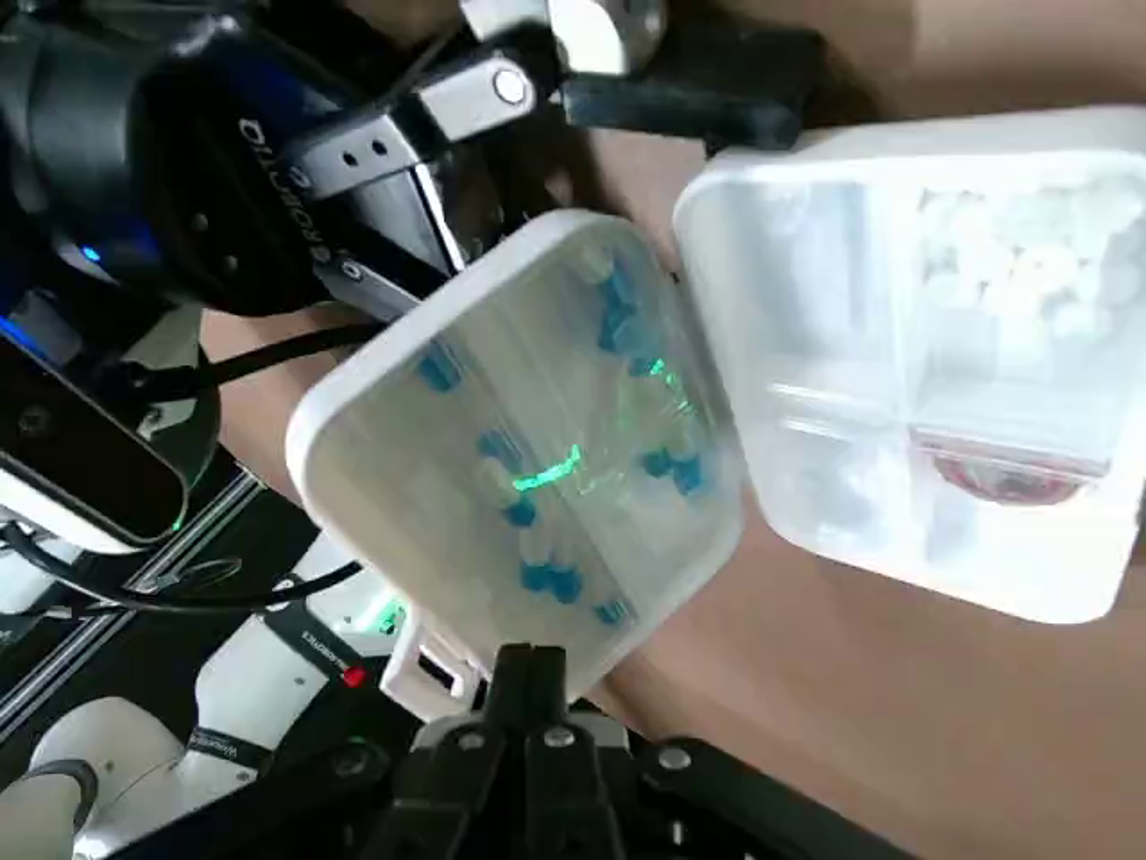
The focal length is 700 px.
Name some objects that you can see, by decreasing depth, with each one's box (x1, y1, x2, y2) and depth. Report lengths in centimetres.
- white pill: [517, 520, 555, 566]; 15.9 cm
- white pill: [476, 457, 519, 507]; 14.7 cm
- white pill: [924, 271, 981, 308]; 10.8 cm
- white pill: [981, 278, 1042, 319]; 10.3 cm
- white pill: [958, 235, 1015, 283]; 10.0 cm
- white pill: [1051, 303, 1114, 340]; 9.9 cm
- white pill: [920, 194, 960, 238]; 9.8 cm
- white pill: [947, 197, 992, 245]; 9.7 cm
- white pill: [1013, 245, 1080, 297]; 9.6 cm
- white pill: [1073, 262, 1103, 303]; 9.4 cm
- white pill: [994, 190, 1073, 249]; 9.1 cm
- white pill: [1069, 194, 1112, 260]; 8.8 cm
- white pill: [1073, 177, 1146, 235]; 8.3 cm

